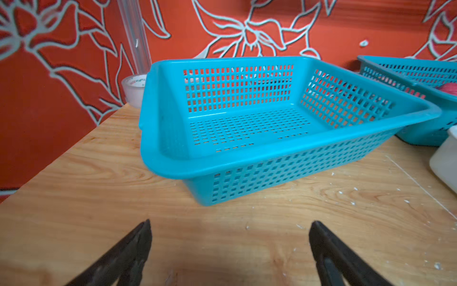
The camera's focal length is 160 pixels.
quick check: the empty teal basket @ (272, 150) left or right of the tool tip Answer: From the hand's current position, the empty teal basket @ (272, 150) is to the right.
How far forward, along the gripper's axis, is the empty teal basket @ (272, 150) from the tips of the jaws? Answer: Looking down the gripper's axis, the fingertips are behind the empty teal basket @ (272, 150) by 45 mm.
